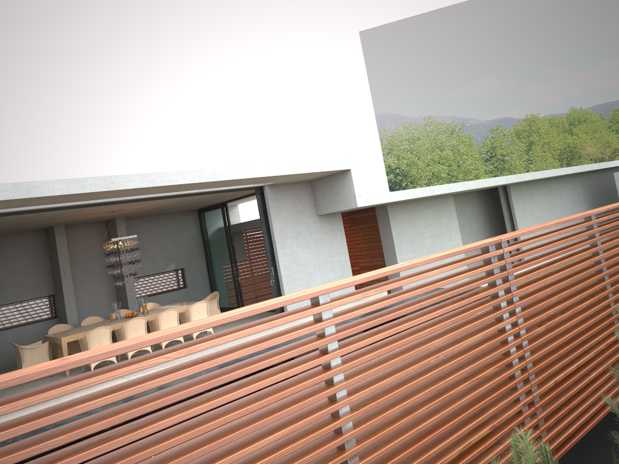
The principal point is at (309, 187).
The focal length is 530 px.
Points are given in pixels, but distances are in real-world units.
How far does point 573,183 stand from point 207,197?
17582 mm

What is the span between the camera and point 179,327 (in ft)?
7.85

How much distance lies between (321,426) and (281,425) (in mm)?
249

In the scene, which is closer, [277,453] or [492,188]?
[277,453]

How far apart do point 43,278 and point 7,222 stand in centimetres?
346

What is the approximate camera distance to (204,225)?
55.0 ft

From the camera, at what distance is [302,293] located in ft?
9.34

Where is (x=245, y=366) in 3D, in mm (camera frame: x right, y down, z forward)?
(-306, 853, 2540)

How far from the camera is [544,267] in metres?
4.48

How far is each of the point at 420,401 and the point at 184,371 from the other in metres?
1.71

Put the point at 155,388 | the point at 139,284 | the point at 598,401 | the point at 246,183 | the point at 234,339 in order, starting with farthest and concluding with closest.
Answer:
the point at 139,284 > the point at 246,183 > the point at 155,388 > the point at 598,401 > the point at 234,339

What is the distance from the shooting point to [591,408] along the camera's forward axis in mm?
4626

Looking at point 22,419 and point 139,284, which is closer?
point 22,419

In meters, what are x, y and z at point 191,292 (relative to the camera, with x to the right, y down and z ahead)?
(-3.61, 3.21, 16.32)

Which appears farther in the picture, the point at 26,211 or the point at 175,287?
the point at 175,287

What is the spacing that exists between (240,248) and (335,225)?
483cm

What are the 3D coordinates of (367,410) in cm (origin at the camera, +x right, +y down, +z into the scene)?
(32, 123, 293)

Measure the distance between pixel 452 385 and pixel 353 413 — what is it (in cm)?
98

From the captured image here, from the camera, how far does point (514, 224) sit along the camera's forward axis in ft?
65.8

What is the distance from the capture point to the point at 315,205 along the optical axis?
13.7 m

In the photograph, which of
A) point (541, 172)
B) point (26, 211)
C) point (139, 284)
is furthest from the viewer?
point (541, 172)

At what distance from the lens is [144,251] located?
614 inches

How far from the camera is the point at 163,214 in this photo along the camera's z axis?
637 inches
